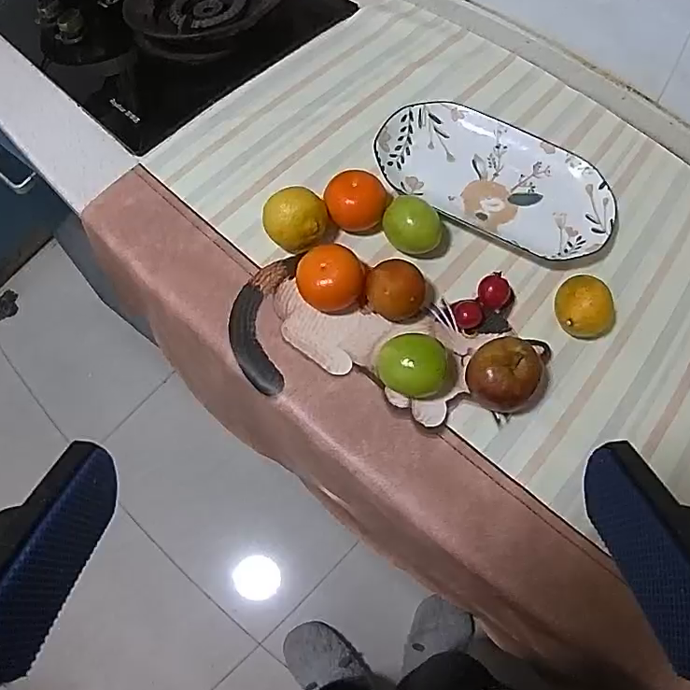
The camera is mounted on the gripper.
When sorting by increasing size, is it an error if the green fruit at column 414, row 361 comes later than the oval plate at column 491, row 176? yes
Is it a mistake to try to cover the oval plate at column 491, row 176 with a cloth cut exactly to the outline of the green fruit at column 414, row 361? yes
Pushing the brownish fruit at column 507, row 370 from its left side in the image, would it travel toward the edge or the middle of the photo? the edge
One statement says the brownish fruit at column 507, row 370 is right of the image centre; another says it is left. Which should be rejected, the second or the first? the second
